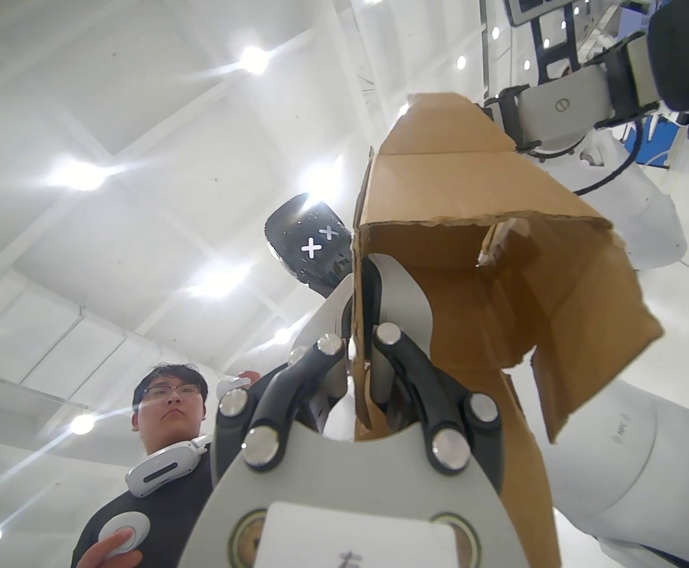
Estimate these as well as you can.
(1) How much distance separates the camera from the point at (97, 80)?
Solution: 234.9 centimeters
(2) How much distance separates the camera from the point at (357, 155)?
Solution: 402.6 centimeters
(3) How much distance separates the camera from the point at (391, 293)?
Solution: 9.6 centimeters
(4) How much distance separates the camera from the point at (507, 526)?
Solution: 4.4 centimeters
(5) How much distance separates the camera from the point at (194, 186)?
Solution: 319.7 centimeters
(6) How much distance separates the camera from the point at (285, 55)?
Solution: 308.2 centimeters
